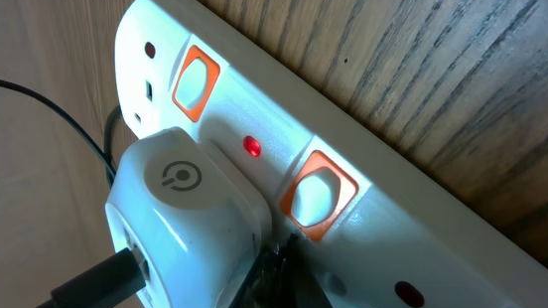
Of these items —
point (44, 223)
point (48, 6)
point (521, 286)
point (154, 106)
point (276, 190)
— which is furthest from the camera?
point (44, 223)

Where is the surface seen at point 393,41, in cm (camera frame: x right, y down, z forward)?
(3.0, -2.8, 7.8)

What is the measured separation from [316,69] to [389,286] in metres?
0.063

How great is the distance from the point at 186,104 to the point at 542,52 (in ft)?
0.312

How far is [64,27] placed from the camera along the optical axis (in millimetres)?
246

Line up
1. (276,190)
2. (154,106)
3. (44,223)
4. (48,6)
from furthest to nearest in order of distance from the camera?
(44,223), (48,6), (154,106), (276,190)

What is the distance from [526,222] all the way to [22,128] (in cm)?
50.5

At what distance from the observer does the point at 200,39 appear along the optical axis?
4.07 inches

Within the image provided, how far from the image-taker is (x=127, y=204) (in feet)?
0.265

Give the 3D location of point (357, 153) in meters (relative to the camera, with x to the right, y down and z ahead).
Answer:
(0.022, 0.000, 0.083)

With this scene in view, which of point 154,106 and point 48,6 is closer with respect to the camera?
point 154,106

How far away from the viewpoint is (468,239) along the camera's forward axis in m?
0.071

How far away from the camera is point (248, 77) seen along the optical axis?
95mm

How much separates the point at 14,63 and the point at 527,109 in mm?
446

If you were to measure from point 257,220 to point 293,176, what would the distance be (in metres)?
0.015

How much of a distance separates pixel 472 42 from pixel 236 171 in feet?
0.220

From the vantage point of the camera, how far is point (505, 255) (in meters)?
0.070

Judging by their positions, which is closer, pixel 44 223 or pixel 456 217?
pixel 456 217

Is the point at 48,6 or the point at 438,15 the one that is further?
the point at 48,6

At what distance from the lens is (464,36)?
67mm

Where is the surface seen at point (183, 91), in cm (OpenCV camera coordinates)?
(-3.0, -2.1, 10.9)

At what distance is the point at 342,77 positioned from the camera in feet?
0.302

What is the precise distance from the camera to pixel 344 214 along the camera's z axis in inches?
3.20
